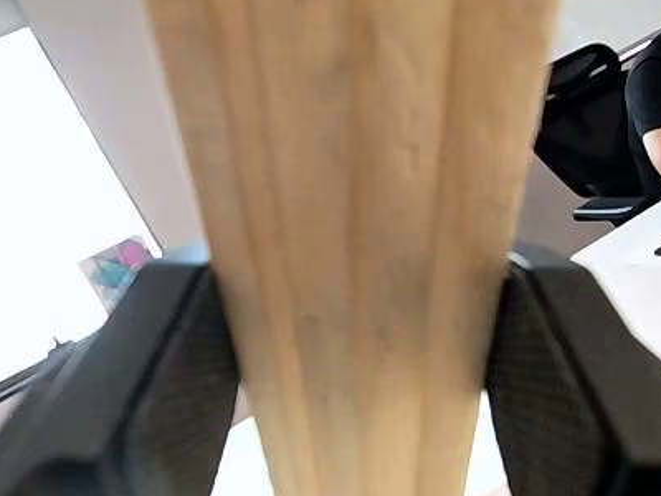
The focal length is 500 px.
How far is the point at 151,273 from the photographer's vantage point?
0.243ft

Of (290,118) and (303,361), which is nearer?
(290,118)

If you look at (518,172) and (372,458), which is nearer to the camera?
(518,172)

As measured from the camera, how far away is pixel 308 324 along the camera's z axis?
0.07 m

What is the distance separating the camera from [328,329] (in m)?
0.07

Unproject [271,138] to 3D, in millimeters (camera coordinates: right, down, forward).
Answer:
(-7, -13, 60)

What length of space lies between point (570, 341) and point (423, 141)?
0.03 m

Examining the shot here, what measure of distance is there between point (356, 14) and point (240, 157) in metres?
0.02

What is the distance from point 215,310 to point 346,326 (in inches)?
0.76

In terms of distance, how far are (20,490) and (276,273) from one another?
0.117 feet

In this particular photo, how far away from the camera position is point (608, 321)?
0.211 feet

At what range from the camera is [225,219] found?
0.07 m

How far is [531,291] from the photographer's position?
2.74 inches

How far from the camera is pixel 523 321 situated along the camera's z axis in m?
0.07

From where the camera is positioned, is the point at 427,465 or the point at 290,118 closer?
the point at 290,118

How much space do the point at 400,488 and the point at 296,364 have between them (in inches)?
1.41

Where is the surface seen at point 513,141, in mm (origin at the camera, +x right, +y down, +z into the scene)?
(23, -13, 61)

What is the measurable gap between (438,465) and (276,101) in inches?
2.84

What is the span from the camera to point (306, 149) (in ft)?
0.20

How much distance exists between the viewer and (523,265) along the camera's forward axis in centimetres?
7.4

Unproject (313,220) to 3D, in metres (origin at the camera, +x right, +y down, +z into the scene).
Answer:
(-0.002, -0.004, 0.065)
